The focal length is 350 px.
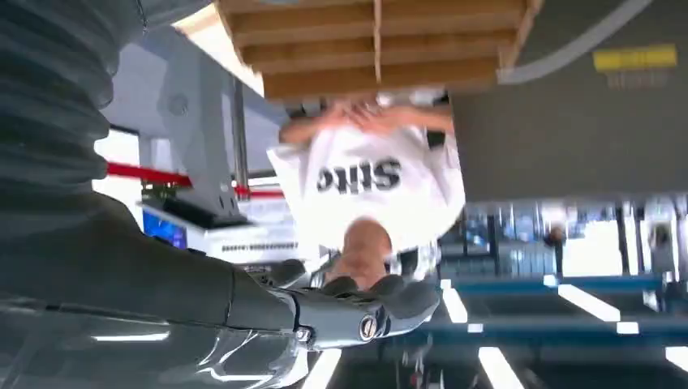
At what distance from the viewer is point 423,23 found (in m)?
0.232

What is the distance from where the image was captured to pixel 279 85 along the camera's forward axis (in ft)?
0.948

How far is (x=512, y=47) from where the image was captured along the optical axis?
0.803 ft

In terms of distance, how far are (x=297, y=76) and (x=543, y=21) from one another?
258 millimetres

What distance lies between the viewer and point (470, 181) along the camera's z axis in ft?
1.000

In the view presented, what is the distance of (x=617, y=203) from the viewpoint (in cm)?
28.7

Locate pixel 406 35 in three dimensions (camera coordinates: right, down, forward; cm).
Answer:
(4.4, -11.3, 24.4)

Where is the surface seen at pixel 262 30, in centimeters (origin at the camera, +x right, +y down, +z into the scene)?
(-5.6, -11.3, 23.7)

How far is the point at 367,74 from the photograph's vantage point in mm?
279

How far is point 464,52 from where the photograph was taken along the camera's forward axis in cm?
25.2

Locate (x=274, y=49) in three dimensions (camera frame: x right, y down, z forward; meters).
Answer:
(-0.052, -0.109, 0.260)

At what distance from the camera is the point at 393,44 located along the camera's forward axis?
247 mm

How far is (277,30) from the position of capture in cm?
23.6

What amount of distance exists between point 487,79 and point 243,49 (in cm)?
18.5
